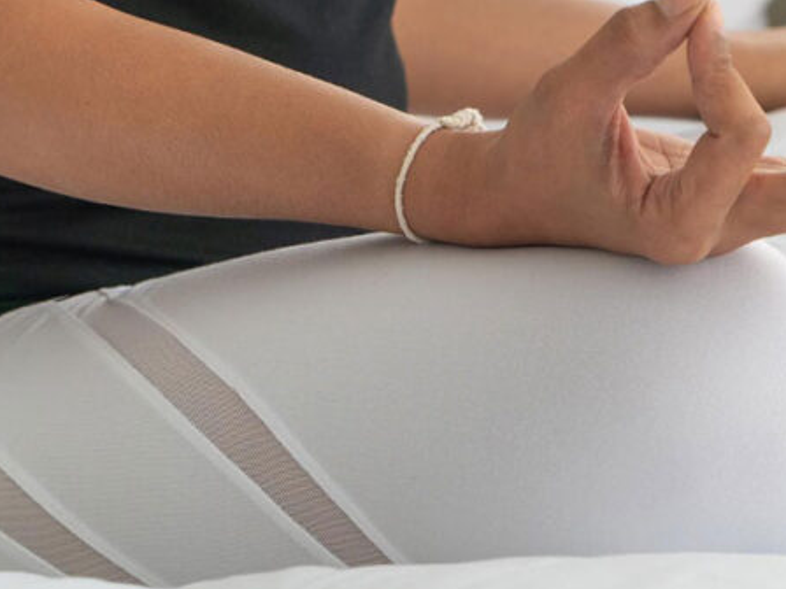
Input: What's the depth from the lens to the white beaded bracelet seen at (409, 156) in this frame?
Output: around 88.5 cm
